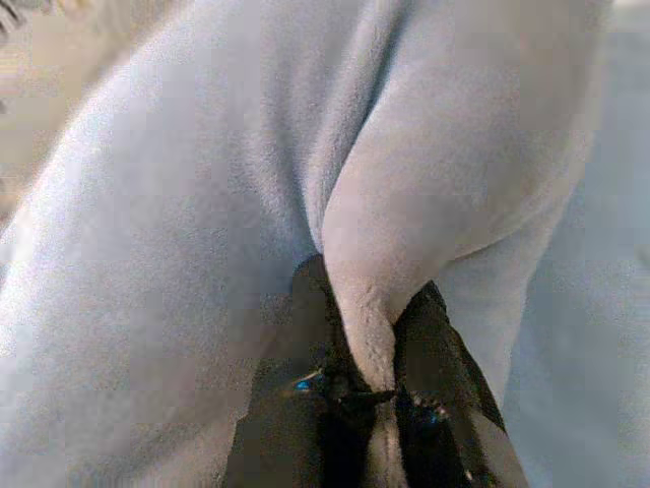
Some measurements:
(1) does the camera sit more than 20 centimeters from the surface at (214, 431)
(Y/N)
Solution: N.
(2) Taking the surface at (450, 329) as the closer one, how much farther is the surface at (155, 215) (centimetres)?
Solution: 2.2 centimeters.
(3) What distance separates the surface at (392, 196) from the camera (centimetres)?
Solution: 7.2 centimeters.
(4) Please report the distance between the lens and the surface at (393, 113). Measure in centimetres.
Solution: 8.1 centimeters.
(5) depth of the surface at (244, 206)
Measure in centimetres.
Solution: 9.1 centimeters.
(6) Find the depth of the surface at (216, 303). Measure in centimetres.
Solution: 8.8 centimeters.
